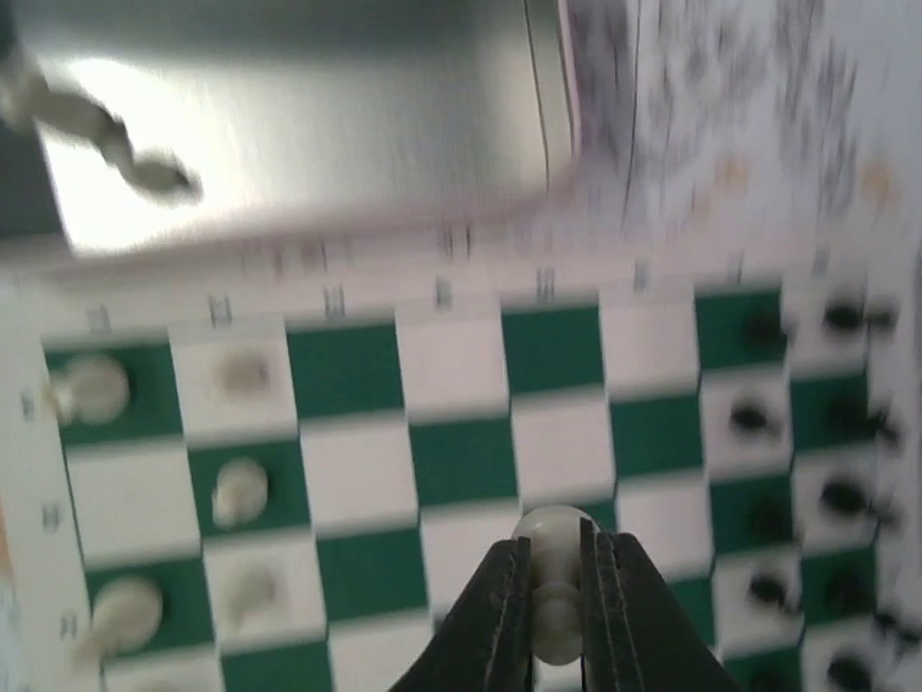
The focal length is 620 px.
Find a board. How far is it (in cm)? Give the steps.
Location: (460, 459)
Opposite edges: (0, 483), (914, 467)
Apparent size = sqrt((914 - 0)^2 + (483 - 467)^2) = 914 px
Actual size: about 33.8 cm
Distance = focal length * actual size / apparent size = 620 * 33.8 / 914 = 22.9 cm
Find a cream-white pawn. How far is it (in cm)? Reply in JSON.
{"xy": [552, 575], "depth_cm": 8.9}
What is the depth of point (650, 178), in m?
0.231
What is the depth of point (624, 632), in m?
0.064
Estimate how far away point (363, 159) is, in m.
0.210
